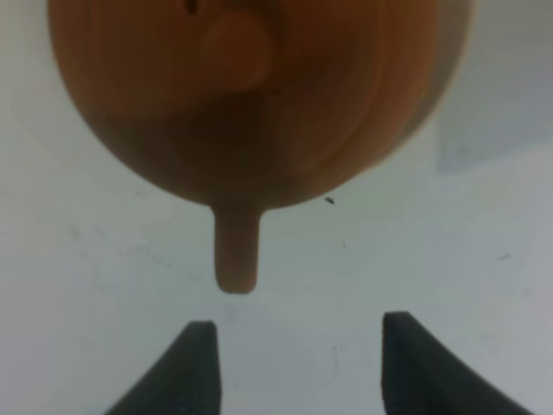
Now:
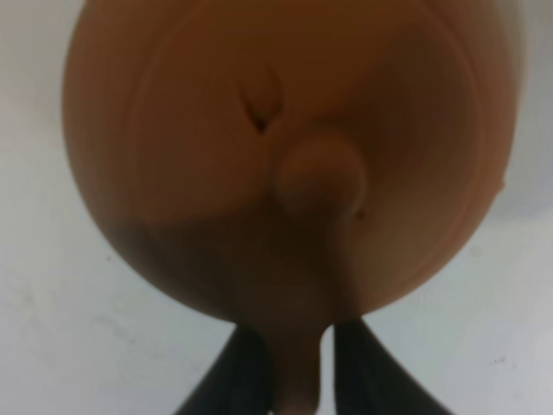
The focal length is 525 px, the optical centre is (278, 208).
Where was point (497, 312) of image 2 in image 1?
[493, 209]
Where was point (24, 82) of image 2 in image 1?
[45, 45]
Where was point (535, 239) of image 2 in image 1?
[520, 133]
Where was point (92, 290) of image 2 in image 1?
[126, 223]
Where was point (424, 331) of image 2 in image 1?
[425, 234]
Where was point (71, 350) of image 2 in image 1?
[118, 277]
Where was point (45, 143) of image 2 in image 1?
[69, 96]
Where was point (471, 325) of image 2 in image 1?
[470, 224]
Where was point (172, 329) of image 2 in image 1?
[198, 252]
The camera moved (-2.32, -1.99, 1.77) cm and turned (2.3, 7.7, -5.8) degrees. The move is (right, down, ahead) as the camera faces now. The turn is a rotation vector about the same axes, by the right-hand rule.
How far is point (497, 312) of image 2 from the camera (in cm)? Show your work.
In image 1: (493, 209)
Lens distortion: small
Without the rotation = (493, 209) rotated by (-2.3, -7.7, 5.8) degrees = (413, 247)
Parallax in x = 413 − 497 = -84 px
Pixels from centre = 413 − 278 = 135 px
Depth = (focal length × move right − pixels from centre × move ahead) / parallax = (525 × (-2.32) − 135 × 1.77) / (-84) = (-1218 − 238.95) / (-84) = -1456.95 / (-84) = 17.3 cm
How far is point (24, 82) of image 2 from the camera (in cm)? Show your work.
In image 1: (45, 45)
Lens distortion: small
Without the rotation = (45, 45) rotated by (-2.3, -7.7, 5.8) degrees = (-23, 30)
Parallax in y = 30 − 82 = -52 px
Pixels from centre = 30 − 208 = -178 px
Depth = (focal length × move down − pixels from centre × move ahead) / parallax = (525 × (-1.99) − (-178) × 1.77) / (-52) = (-1044.75 − (-315.06)) / (-52) = -729.69 / (-52) = 14.0 cm
